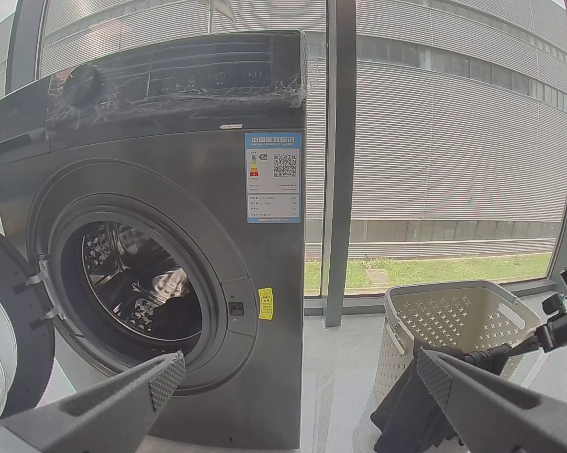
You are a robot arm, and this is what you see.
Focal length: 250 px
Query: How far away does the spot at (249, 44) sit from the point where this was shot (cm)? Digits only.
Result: 25.0
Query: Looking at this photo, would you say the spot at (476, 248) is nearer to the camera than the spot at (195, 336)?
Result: No.
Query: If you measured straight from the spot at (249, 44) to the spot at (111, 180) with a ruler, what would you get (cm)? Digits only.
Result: 25.3
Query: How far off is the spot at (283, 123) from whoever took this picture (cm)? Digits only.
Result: 27.5
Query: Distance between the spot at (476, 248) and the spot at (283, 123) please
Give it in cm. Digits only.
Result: 122.7
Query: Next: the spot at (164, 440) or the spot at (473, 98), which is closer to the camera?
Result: spot at (164, 440)
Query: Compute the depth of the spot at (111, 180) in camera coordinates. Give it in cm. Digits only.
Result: 30.5
